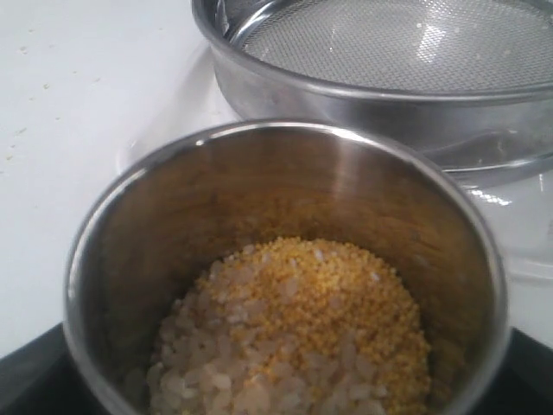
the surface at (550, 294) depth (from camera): 0.147 m
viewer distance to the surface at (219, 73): 0.191 m
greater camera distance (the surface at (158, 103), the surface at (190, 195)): The surface at (158, 103)
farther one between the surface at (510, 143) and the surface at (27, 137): The surface at (27, 137)
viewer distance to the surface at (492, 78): 0.221 m
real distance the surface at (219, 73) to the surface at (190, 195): 0.100 m
